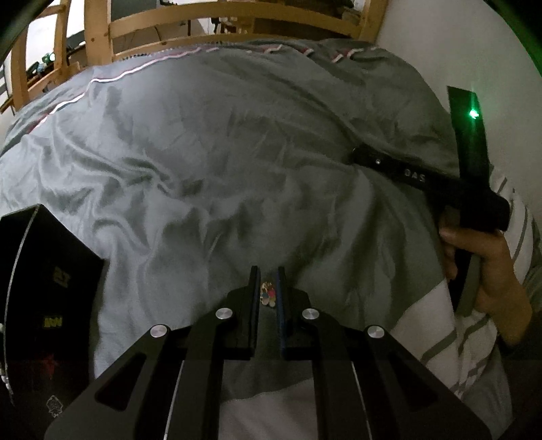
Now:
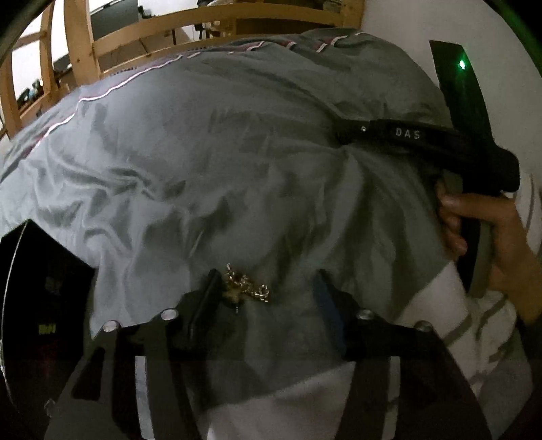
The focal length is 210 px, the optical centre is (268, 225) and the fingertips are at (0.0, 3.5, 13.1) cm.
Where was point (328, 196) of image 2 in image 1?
[339, 211]
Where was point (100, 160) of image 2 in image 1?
[114, 148]
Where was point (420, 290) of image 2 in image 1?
[413, 305]
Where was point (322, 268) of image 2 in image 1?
[331, 278]
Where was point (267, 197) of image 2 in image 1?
[283, 208]
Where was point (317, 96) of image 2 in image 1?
[333, 110]
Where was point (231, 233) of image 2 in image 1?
[249, 238]
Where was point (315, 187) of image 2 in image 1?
[327, 201]
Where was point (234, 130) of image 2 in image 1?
[252, 135]
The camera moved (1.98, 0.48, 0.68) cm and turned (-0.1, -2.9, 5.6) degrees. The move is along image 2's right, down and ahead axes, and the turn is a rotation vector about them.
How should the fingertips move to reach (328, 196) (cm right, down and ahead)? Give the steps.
Same point in image 1: (339, 211)
Lens distortion: small
Corrected for the turn = (339, 211) rotated by (0.1, 2.9, -5.6) degrees = (349, 203)
Parallax in x = 349 - 328 = 21 px
Pixels from centre = 349 - 268 = 81 px
Depth = (focal length · move right - pixels from centre · move ahead) / parallax = (210 · 1.98 - 81 · 0.68) / 21 = (415.8 - 55.08) / 21 = 360.72 / 21 = 17.2 cm
Right of the camera ≈ 5.1 cm
Down from the camera ≈ -2.5 cm
From the fingertips = (right, down, depth) - fingertips = (5.1, -2.5, 17.2) - (0.0, 3.5, 13.1) = (5.1, -6.0, 4.1) cm
Between the fingers? no
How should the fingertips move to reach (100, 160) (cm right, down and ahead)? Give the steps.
Same point in image 1: (114, 148)
Lens distortion: too large to triangulate
Depth by eye ≈ 14.8 cm
Right of the camera ≈ -16.4 cm
Down from the camera ≈ -6.3 cm
From the fingertips = (right, down, depth) - fingertips = (-16.4, -6.3, 14.8) - (0.0, 3.5, 13.1) = (-16.4, -9.8, 1.7) cm
Between the fingers? no
